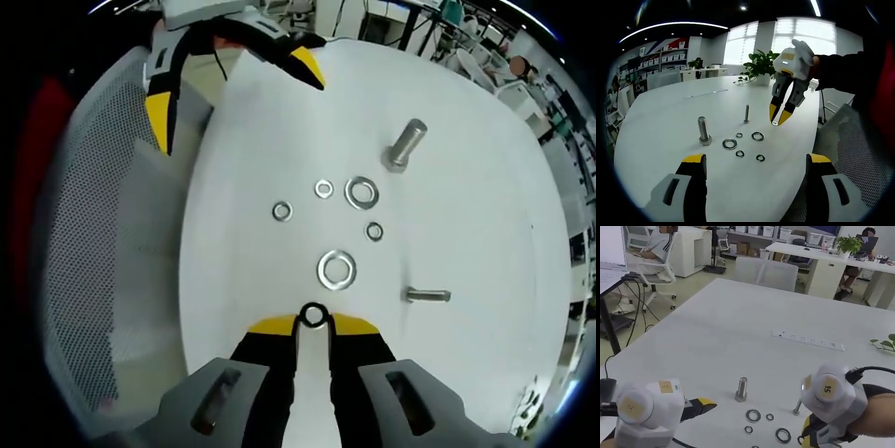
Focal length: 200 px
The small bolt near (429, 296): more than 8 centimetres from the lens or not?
yep

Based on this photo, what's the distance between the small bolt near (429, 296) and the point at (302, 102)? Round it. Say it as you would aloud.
twenty-seven centimetres

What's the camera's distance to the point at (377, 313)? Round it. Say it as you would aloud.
sixteen centimetres

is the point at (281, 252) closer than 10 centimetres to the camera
nope

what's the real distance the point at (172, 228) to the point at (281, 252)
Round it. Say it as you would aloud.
thirteen centimetres

